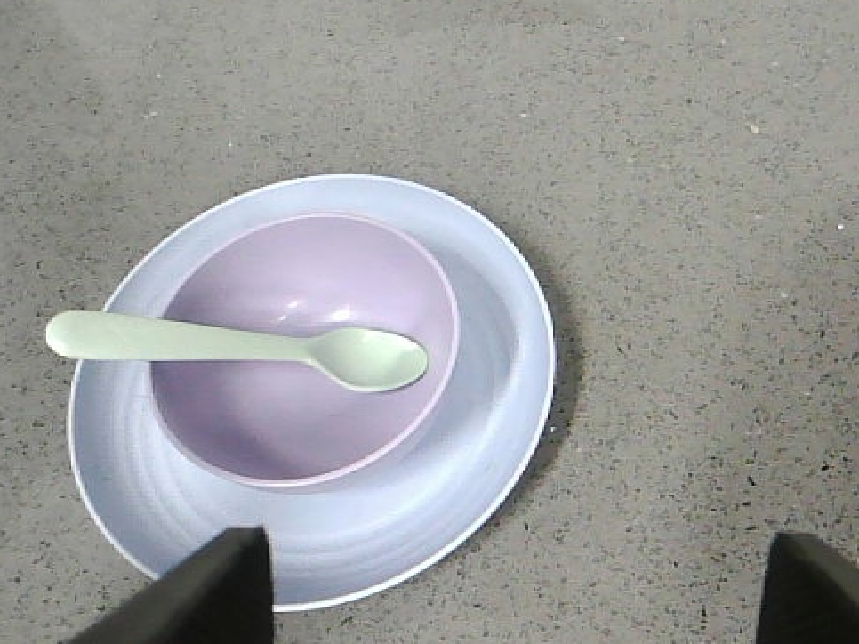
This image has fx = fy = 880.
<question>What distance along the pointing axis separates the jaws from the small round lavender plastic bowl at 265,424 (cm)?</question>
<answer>approximately 26.6 centimeters</answer>
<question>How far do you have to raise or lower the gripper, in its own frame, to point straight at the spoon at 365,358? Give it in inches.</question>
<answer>2.7 inches down</answer>
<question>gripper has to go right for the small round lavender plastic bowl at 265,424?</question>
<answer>no</answer>
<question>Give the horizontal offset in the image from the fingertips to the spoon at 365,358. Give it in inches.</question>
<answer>2.8 inches left</answer>
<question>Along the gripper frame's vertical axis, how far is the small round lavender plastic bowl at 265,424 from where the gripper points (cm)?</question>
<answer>9.6 centimeters down</answer>
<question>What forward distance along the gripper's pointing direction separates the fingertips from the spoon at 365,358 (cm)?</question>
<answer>approximately 28.2 centimeters</answer>
